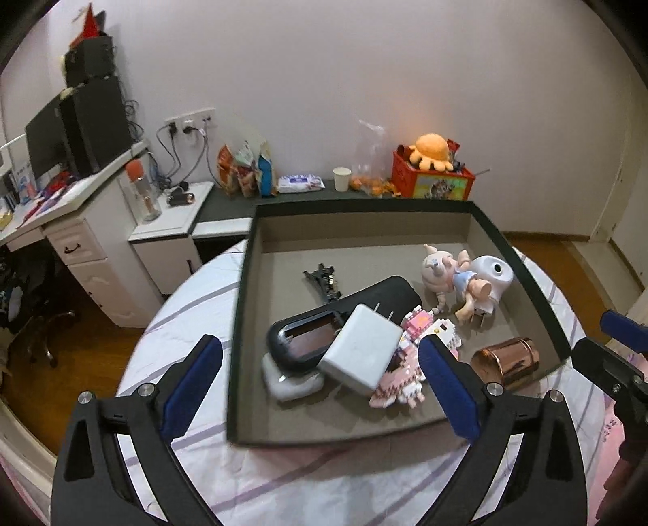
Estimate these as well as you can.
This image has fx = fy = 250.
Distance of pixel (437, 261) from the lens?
about 21.0 centimetres
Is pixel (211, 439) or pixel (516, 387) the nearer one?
pixel (516, 387)
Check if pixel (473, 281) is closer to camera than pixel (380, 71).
yes
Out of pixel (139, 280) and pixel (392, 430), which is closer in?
pixel (392, 430)
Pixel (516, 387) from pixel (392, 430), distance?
about 10.4 centimetres
